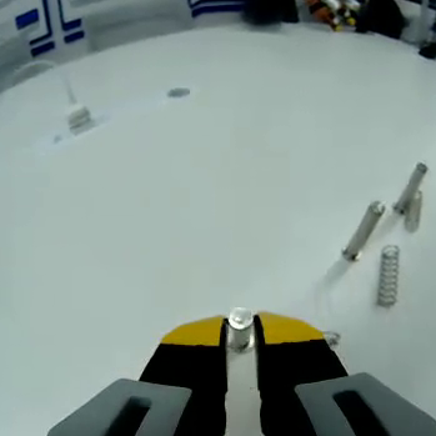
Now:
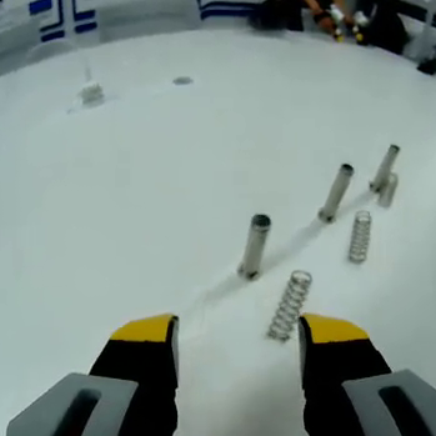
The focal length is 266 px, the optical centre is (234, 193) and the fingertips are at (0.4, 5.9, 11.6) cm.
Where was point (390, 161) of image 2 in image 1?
[417, 182]
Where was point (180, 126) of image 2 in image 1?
[177, 151]
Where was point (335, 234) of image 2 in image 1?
[360, 273]
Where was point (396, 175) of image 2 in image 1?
[421, 192]
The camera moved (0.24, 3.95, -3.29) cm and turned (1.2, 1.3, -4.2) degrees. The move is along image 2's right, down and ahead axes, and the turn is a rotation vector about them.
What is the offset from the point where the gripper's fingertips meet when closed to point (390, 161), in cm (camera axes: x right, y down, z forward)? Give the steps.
Same point in image 1: (417, 182)
Lens distortion: too large to triangulate
Depth: about 24.1 cm
Right of the camera: about 16.3 cm
Down from the camera: about -3.3 cm
Offset = (right, down, depth) - fingertips = (16.3, -3.3, 24.1) - (0.4, 5.9, 11.6) = (15.9, -9.2, 12.5) cm
Would the fingertips close on that exact spot? no
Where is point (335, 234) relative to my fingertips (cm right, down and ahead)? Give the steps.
Same point in image 1: (360, 273)
Lens distortion: too large to triangulate
Depth: about 22.1 cm
Right of the camera: about 9.0 cm
Down from the camera: about 3.6 cm
Offset = (right, down, depth) - fingertips = (9.0, 3.6, 22.1) - (0.4, 5.9, 11.6) = (8.6, -2.3, 10.5) cm
Would the fingertips close on that exact spot? no
